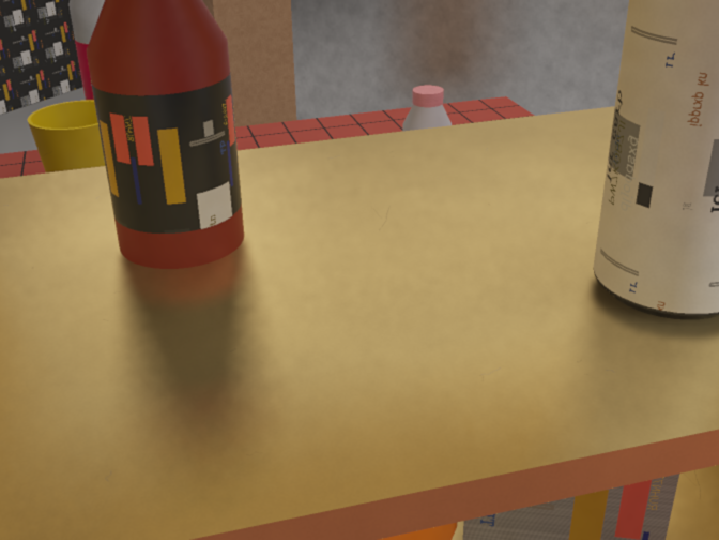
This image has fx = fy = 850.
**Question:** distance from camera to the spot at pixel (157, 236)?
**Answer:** 31.6 centimeters

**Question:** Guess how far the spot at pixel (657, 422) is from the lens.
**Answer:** 24.0 centimeters

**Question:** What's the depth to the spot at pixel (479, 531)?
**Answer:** 42.3 centimeters

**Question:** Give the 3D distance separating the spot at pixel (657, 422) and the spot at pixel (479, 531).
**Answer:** 20.3 centimeters

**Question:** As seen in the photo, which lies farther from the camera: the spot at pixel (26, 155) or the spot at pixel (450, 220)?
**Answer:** the spot at pixel (26, 155)

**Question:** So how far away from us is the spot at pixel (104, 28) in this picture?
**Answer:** 28.9 centimeters

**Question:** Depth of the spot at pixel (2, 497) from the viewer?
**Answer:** 21.6 centimeters

